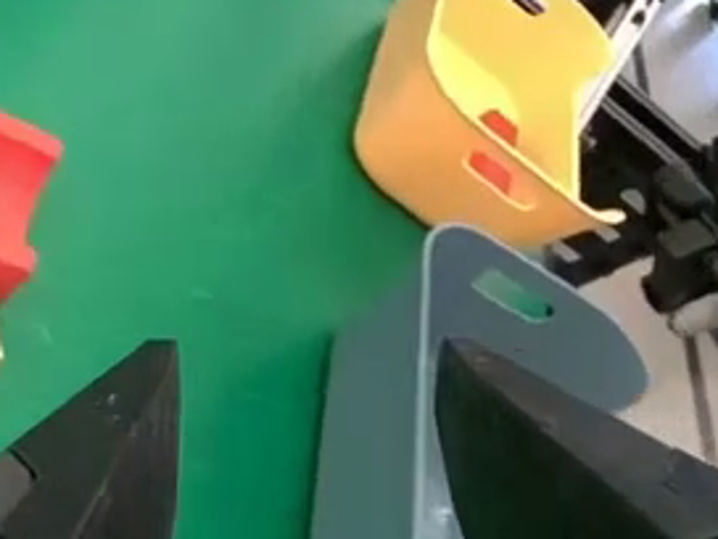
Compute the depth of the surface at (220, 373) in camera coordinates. About 34.6cm
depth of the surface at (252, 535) About 32.3cm
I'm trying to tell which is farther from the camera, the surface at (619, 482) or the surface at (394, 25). The surface at (394, 25)
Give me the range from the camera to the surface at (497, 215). About 45.7cm
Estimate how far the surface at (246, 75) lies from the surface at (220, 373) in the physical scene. About 17.4cm
